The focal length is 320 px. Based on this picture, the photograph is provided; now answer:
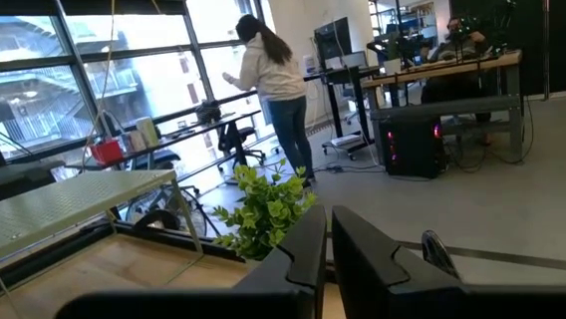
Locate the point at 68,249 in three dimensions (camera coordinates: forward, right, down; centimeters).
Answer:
(69.2, -44.8, 18.9)

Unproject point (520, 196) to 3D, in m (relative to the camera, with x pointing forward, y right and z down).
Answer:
(2.084, 1.617, 0.255)

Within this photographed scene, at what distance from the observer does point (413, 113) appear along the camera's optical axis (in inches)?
109.98

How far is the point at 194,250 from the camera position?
565 millimetres

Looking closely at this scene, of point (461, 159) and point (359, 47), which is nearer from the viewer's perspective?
point (461, 159)

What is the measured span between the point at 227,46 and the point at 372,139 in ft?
7.892

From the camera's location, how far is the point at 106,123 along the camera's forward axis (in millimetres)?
3461

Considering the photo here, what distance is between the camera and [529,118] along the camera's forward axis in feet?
11.618

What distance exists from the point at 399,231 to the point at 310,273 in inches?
85.57

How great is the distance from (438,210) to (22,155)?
3.674 m

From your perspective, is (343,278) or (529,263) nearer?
(343,278)

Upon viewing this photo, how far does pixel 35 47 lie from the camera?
3223 mm

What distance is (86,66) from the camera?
3482mm

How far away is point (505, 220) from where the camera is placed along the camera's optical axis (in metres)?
1.877

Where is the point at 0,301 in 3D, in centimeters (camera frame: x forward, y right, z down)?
(56.4, -47.4, 23.9)

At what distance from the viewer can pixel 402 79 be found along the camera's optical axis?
9.047 feet

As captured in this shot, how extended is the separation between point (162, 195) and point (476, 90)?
9.108 ft

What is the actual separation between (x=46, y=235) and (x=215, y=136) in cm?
345.3

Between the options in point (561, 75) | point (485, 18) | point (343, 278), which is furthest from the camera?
point (561, 75)

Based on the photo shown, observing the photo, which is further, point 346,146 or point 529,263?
point 346,146

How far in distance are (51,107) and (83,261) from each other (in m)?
3.356

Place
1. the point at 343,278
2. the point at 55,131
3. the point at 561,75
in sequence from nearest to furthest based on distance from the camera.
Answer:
1. the point at 343,278
2. the point at 55,131
3. the point at 561,75

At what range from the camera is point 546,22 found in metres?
3.642
